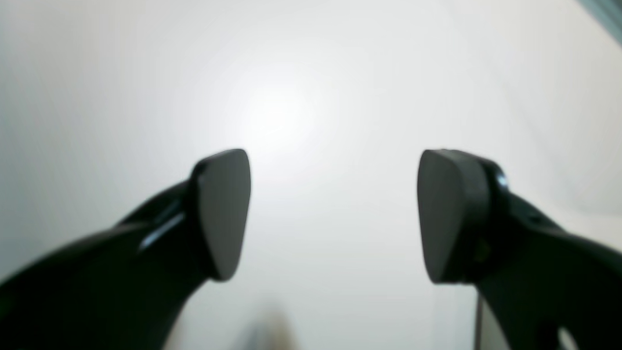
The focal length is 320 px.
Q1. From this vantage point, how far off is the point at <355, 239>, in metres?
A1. Roughly 0.207 metres from the viewpoint.

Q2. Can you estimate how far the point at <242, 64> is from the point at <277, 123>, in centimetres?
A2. They're about 4.6 centimetres apart.

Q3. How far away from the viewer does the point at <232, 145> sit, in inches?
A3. About 7.7 inches.

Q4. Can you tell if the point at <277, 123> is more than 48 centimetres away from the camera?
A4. No

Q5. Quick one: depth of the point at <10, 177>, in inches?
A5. Maybe 6.3 inches.

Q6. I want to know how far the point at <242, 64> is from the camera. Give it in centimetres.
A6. Close to 21.6 centimetres.

